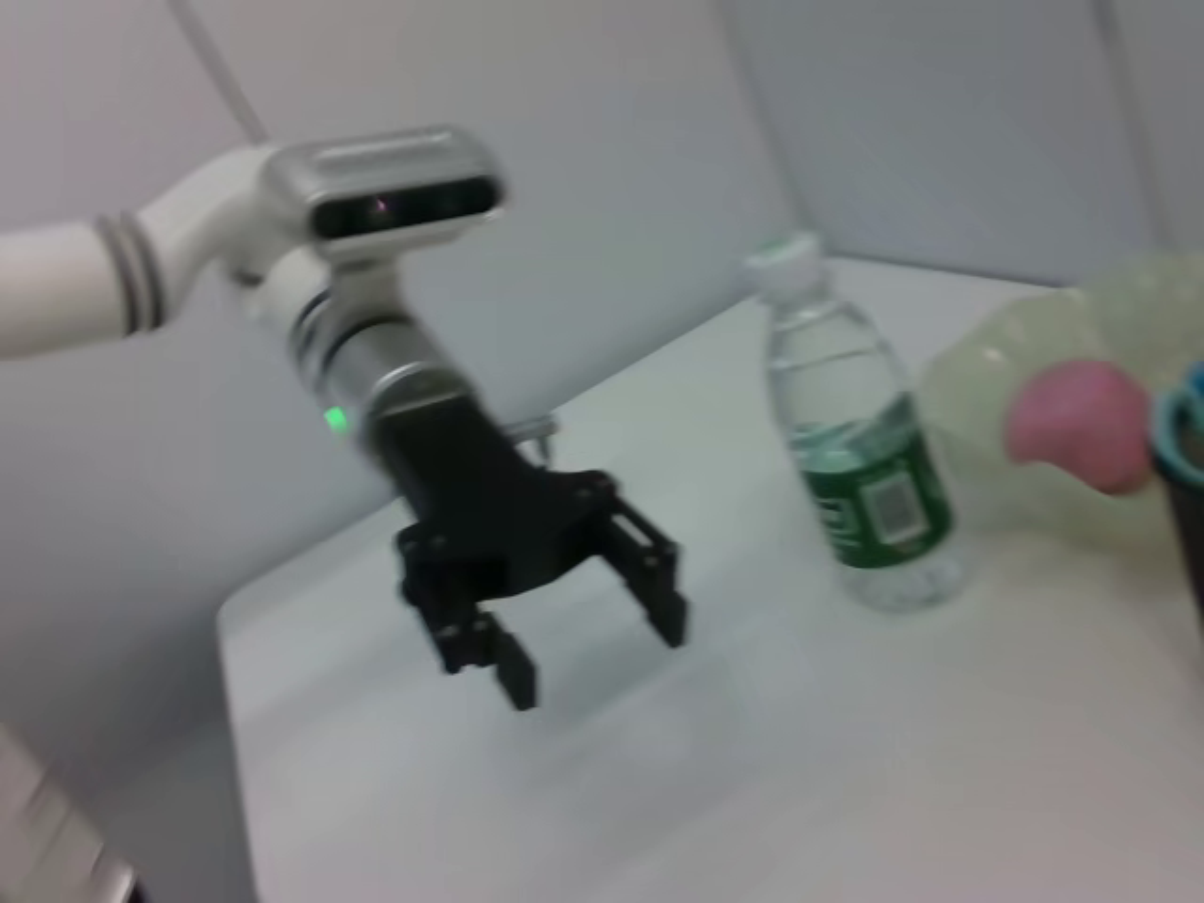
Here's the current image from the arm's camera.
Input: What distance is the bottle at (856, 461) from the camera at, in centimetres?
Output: 49.0 centimetres or so.
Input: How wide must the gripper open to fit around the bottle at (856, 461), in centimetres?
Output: I'd estimate 5.9 centimetres.
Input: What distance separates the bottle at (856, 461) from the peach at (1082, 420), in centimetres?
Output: 11.0 centimetres
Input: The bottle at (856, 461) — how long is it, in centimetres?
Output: Roughly 17.9 centimetres at its longest.
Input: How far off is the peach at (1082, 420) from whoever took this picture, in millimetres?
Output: Close to 515 millimetres.
